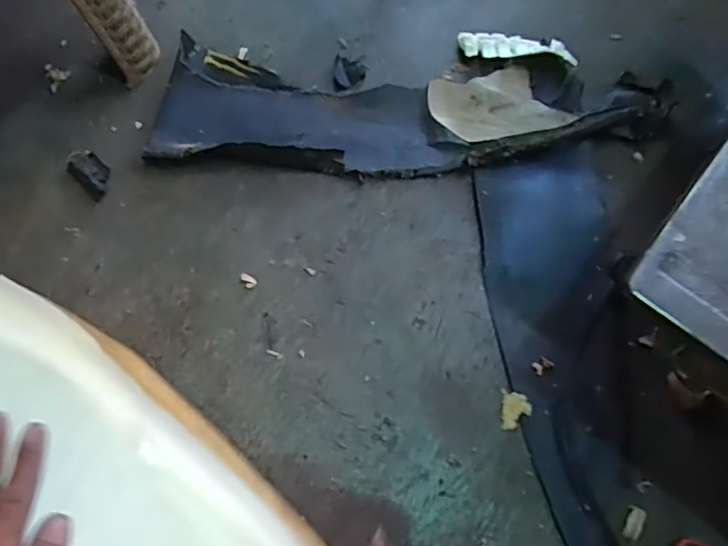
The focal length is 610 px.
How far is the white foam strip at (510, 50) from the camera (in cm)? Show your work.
Edges: (457, 43), (571, 53)
Real span ≈ 13.0 cm
Span in the image = √((571 - 457)² + (53 - 43)²) = 114 px
Depth = focal length · real span / span in the image = 610 · 13.0 / 114 = 69.6 cm
